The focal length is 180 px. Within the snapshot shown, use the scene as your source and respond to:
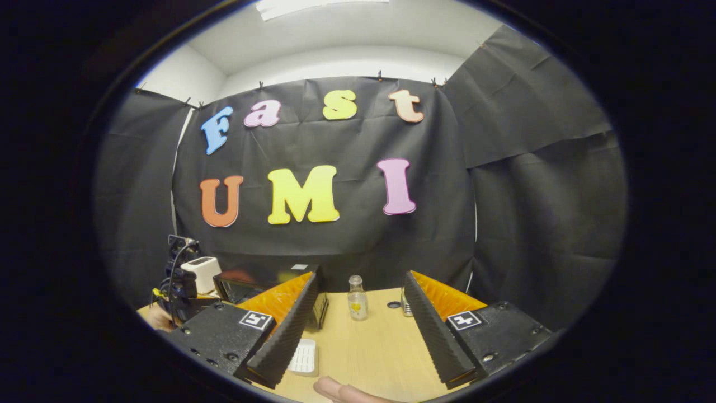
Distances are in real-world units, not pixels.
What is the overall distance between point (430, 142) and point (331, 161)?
22.48 inches

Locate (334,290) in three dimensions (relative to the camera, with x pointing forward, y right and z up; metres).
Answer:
(0.824, -0.126, -0.493)

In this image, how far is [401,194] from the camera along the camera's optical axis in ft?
2.903

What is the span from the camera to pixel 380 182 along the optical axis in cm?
88.5

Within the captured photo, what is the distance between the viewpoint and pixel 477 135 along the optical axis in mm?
737

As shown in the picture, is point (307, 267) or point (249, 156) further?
point (249, 156)

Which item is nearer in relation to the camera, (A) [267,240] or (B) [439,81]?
(A) [267,240]

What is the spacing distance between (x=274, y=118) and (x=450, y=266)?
1409mm

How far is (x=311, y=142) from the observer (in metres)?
0.870

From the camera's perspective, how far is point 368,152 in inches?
35.09

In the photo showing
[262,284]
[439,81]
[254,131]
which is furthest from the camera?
[439,81]

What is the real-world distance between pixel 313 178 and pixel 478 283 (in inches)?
44.82

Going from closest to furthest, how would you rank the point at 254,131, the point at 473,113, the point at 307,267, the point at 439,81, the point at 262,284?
the point at 262,284 → the point at 307,267 → the point at 473,113 → the point at 254,131 → the point at 439,81

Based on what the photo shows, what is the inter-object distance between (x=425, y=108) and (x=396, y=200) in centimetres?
71.3

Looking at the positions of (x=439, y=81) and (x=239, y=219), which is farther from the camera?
(x=439, y=81)

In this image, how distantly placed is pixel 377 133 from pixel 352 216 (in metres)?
0.521

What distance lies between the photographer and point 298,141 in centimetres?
86.1

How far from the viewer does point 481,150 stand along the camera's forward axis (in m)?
0.731

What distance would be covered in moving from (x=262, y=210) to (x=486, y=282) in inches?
50.27

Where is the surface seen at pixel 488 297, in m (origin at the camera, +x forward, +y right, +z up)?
(0.663, 0.707, -0.565)

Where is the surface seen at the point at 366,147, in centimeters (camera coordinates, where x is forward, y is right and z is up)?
(89.5, 3.9, 34.7)

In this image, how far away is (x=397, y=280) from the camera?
876 mm

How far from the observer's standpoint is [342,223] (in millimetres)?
861
